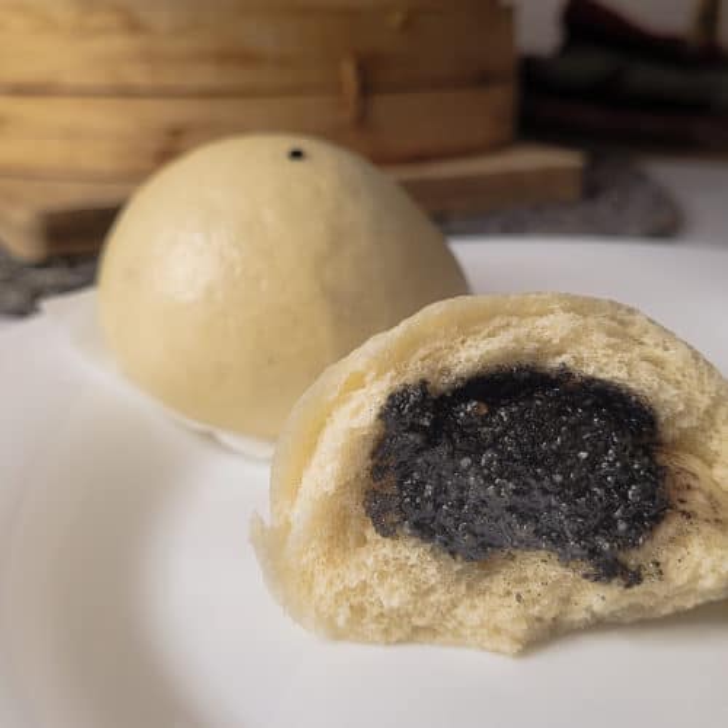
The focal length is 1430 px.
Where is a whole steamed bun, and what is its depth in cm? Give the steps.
Pixel: (262, 274)
Opposite edges: (105, 335), (420, 213)
Apparent span = sqrt((420 - 105)**2 + (335 - 213)**2) = 338 px
Actual span ~ 6.0 cm
Distance = focal length * actual span / apparent span = 1430 * 6.0 / 338 = 25.4 cm
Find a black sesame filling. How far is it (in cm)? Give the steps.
Pixel: (521, 468)
Opposite edges: (373, 456), (661, 479)
Apparent span = sqrt((661 - 373)**2 + (479 - 456)**2) = 289 px
Actual span ~ 4.3 cm
Distance = focal length * actual span / apparent span = 1430 * 4.3 / 289 = 21.3 cm
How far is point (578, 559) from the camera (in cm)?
21.4
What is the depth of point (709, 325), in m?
0.283
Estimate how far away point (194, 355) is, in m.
0.254
